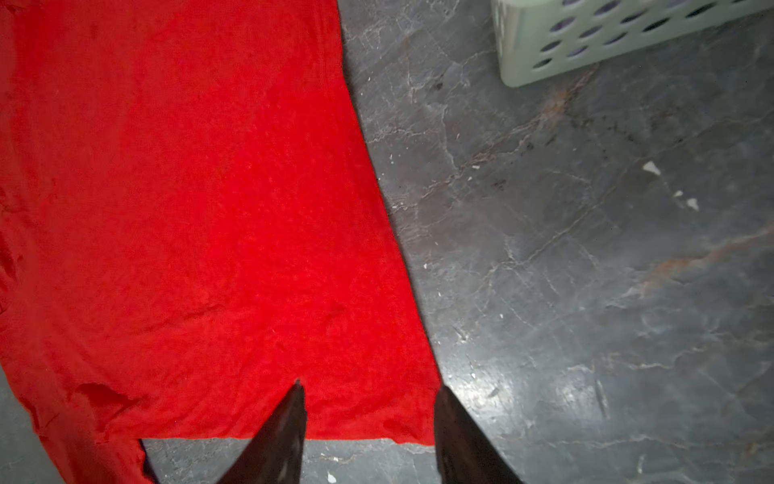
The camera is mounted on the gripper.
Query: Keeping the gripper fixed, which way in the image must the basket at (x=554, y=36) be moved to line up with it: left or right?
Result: left
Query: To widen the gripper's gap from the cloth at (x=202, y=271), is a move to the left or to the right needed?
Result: right
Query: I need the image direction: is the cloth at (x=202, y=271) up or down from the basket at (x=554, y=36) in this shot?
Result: down
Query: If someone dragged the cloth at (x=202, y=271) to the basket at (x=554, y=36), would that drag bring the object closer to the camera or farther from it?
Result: closer
